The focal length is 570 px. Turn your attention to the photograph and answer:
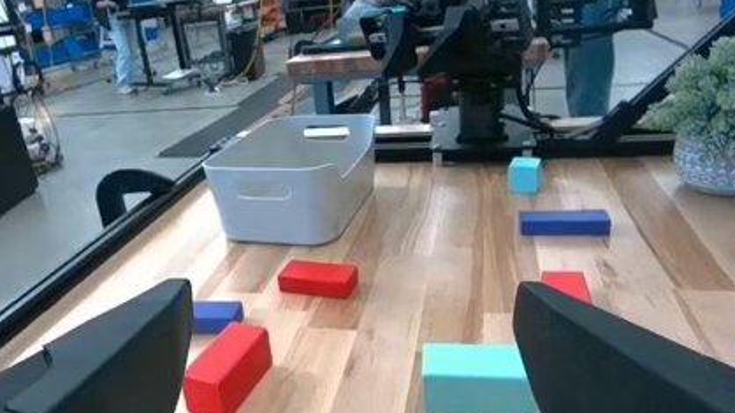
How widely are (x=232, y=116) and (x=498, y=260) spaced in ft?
13.872

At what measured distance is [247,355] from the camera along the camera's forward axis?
0.356 metres

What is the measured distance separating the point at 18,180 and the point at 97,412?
3768 mm

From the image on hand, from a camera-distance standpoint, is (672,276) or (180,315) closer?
(180,315)

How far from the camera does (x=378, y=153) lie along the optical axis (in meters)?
0.772

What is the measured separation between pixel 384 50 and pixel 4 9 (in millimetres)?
4538

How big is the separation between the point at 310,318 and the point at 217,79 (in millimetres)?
5088

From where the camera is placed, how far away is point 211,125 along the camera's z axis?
4.298 meters

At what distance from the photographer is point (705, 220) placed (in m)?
0.541

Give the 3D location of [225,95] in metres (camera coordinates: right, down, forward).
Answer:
(-1.284, -0.997, 5.042)

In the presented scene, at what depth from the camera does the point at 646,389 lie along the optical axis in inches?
3.05

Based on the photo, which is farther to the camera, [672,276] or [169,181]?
[169,181]

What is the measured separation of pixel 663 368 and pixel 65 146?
480.8 centimetres

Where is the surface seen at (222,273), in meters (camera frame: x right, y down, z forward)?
(-0.134, 0.061, 0.511)

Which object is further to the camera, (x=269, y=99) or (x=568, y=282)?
(x=269, y=99)

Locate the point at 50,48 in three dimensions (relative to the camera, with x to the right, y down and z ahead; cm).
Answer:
(-260.8, -130.2, 443.5)

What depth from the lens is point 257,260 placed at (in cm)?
52.9

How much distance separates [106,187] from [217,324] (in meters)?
0.340

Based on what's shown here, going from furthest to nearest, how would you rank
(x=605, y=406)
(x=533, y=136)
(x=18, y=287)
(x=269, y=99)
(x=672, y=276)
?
(x=269, y=99), (x=18, y=287), (x=533, y=136), (x=672, y=276), (x=605, y=406)

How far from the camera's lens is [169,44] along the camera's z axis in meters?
5.246

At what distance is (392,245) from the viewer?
0.542 metres

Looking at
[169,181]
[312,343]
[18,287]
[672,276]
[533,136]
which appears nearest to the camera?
[312,343]

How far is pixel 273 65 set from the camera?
16.946ft
